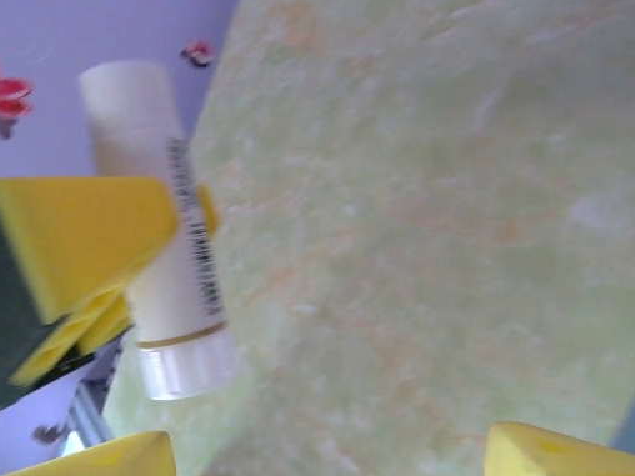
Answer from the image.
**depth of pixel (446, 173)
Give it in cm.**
32.8 centimeters

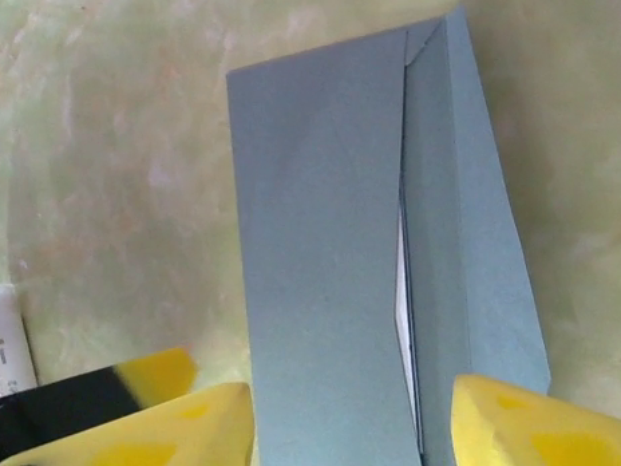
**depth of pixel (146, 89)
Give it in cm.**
28.6 centimeters

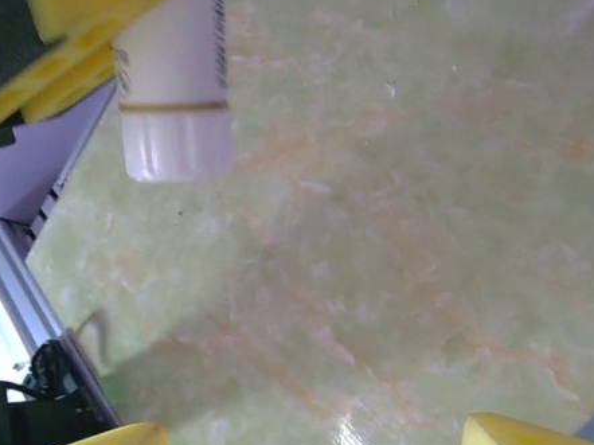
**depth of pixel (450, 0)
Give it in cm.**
36.4 centimeters

